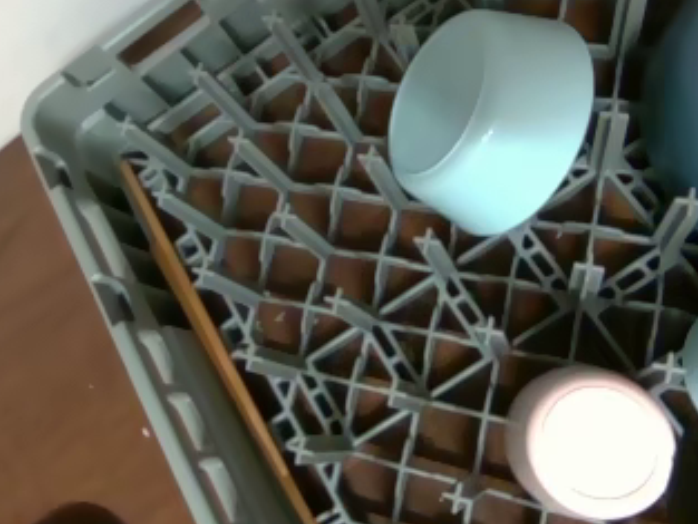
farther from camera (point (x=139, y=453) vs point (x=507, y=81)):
point (x=139, y=453)
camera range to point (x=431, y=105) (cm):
36.6
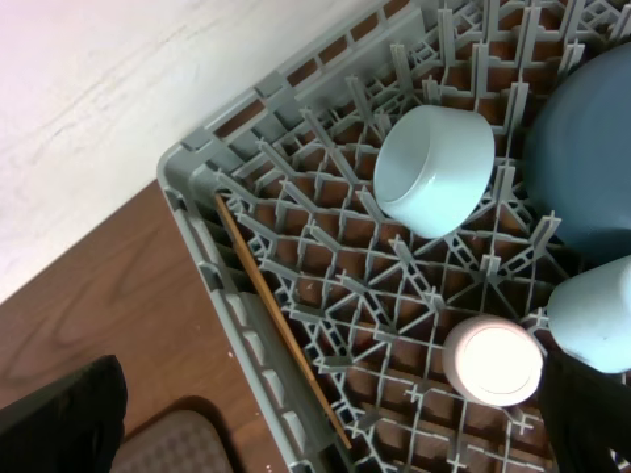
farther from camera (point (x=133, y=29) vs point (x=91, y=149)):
point (x=91, y=149)
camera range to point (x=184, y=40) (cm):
44.1
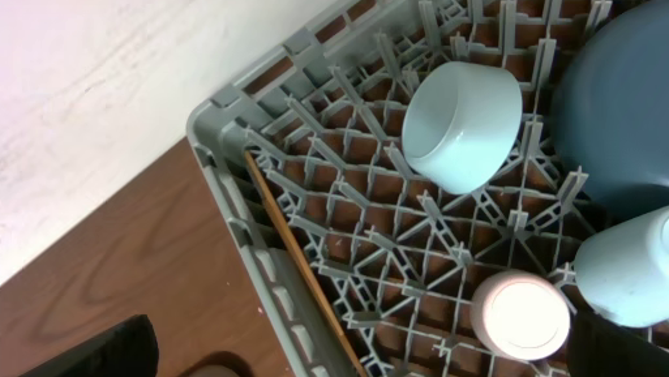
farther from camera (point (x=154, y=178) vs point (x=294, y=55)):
point (x=154, y=178)
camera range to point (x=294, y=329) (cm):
36.3
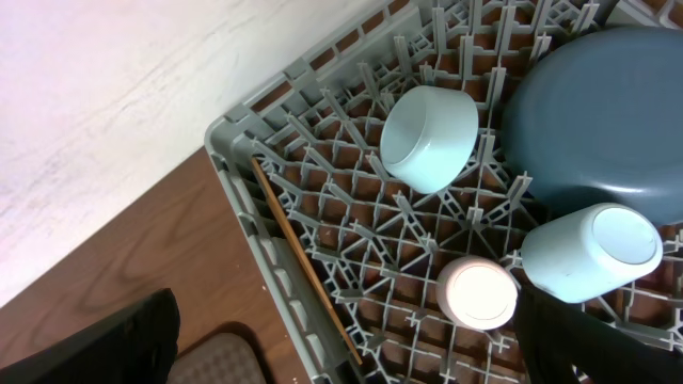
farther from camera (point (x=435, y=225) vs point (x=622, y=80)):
point (x=435, y=225)
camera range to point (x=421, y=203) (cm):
41.7
